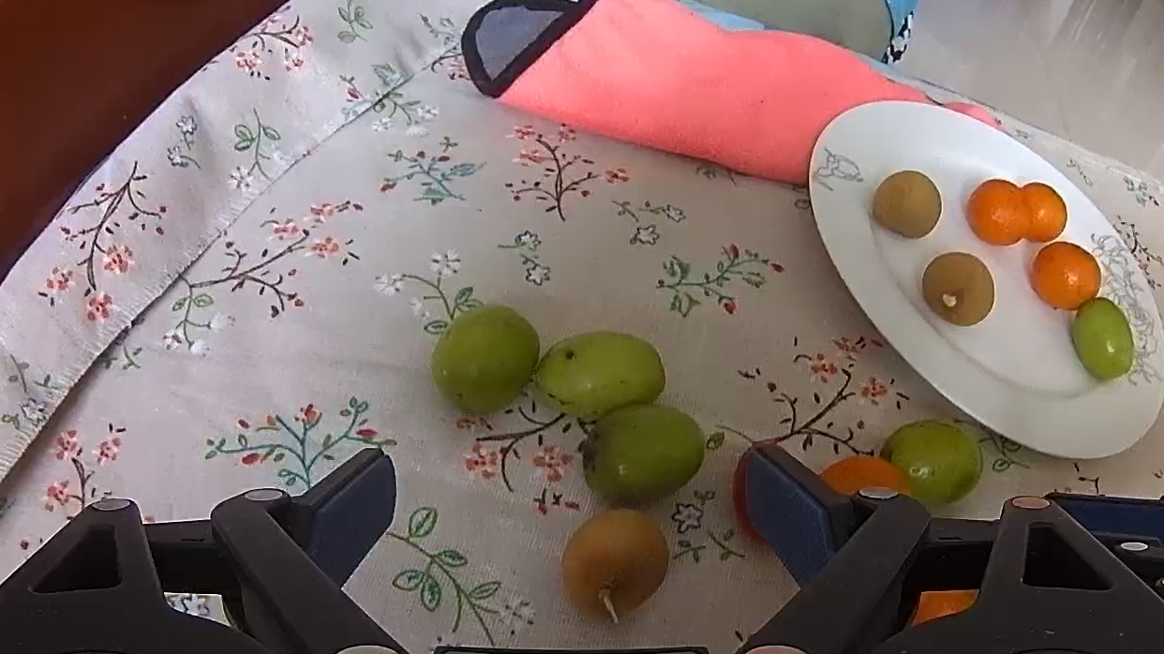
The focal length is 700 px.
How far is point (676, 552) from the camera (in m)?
0.19
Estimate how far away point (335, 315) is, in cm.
22.9
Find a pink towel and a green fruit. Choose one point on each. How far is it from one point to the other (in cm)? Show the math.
Pink towel: at (621, 64), depth ≈ 30.3 cm
Green fruit: at (643, 453), depth ≈ 18.5 cm
Gap across the image ≈ 14.6 cm
Depth gap = 30.3 - 18.5 = 11.8 cm
Distance = √(gap across the image² + depth gap²) = √(14.6² + 11.8²) = 18.8 cm
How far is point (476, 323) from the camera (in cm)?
20.4
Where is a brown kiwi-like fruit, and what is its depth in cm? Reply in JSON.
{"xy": [617, 558], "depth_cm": 16.6}
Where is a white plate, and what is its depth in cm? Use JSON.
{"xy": [1012, 372], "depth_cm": 24.2}
